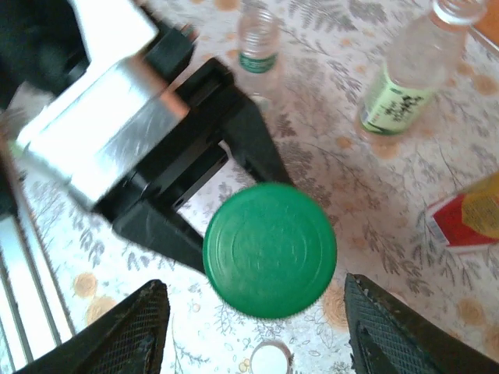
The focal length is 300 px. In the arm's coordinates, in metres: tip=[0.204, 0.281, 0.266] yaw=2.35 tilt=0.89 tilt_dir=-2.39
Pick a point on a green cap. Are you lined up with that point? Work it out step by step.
Green cap: at (269, 247)
Spot straight below the gripper: (257, 291)
Gap right in the image ≈ 0.004 m
Gap up in the image ≈ 0.010 m
Image right, in the arm's axes = (cos(yaw), sin(yaw)) = (cos(2.35), sin(2.35)) = (-0.703, 0.711)
Image up, in the arm's axes = (-sin(yaw), cos(yaw)) = (-0.711, -0.703)
Move = gap right × image right + gap up × image up = 0.004 × (-0.703, 0.711) + 0.010 × (-0.711, -0.703) = (-0.010, -0.004) m
Target = tip + move = (0.204, 0.281) + (-0.010, -0.004) = (0.194, 0.277) m
Length of the move = √((-0.010)² + (-0.004)²) = 0.011 m
Lined up (within 0.02 m)? 0.011 < 0.02, so yes
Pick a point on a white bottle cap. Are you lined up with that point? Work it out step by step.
White bottle cap: at (270, 356)
Spot straight below the gripper: (257, 291)
Gap right in the image ≈ 0.022 m
Gap up in the image ≈ -0.040 m
Image right, in the arm's axes = (cos(yaw), sin(yaw)) = (cos(2.35), sin(2.35)) = (-0.703, 0.711)
Image up, in the arm's axes = (-sin(yaw), cos(yaw)) = (-0.711, -0.703)
Move = gap right × image right + gap up × image up = 0.022 × (-0.703, 0.711) + (-0.040) × (-0.711, -0.703) = (0.013, 0.044) m
Target = tip + move = (0.204, 0.281) + (0.013, 0.044) = (0.217, 0.325) m
Length of the move = √(0.013² + 0.044²) = 0.046 m
Lined up (within 0.02 m)? 0.046 ≥ 0.02, so no
